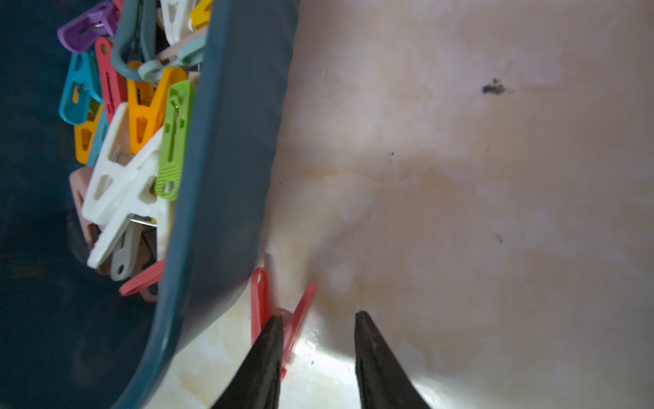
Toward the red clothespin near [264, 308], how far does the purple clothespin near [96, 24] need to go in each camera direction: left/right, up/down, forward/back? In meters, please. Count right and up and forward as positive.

(0.103, -0.148, -0.017)

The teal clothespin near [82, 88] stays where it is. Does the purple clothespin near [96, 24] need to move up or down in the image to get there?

down

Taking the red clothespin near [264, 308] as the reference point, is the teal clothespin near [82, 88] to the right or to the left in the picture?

left

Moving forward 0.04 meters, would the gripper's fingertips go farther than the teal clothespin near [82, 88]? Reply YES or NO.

NO.

